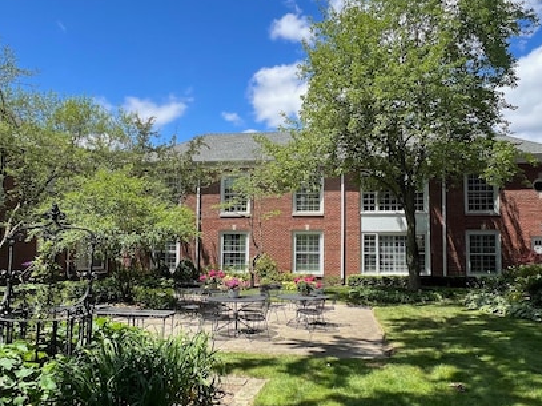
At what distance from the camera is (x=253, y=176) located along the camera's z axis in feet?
62.8

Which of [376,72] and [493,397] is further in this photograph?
[376,72]

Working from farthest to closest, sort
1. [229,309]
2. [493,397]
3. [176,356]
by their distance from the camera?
[229,309] > [493,397] > [176,356]

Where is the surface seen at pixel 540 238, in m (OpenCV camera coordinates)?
(13.35, 1.78, 20.22)

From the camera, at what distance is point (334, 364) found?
640cm

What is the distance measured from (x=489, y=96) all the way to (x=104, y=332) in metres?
15.1

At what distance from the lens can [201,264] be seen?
75.4ft

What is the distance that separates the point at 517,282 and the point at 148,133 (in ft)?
52.0

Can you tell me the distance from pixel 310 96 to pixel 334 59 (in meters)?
1.51

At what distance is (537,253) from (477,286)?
19.7 ft

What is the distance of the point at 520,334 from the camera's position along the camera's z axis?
27.5ft

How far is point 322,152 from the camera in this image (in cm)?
1459

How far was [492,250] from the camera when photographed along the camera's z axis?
2061cm

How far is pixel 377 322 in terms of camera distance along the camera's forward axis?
10.7 meters

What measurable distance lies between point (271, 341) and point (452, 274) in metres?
15.2

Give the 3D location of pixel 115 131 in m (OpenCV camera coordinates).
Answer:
(-6.72, -3.11, 19.04)

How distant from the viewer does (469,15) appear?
1527 centimetres

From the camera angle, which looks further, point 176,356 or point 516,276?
point 516,276

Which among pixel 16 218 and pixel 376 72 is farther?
pixel 16 218

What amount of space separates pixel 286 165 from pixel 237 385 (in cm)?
1077

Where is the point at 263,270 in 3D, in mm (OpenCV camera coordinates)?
(-352, 3372, 21043)

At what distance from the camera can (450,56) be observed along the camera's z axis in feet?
51.9

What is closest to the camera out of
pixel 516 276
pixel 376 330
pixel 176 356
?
pixel 176 356
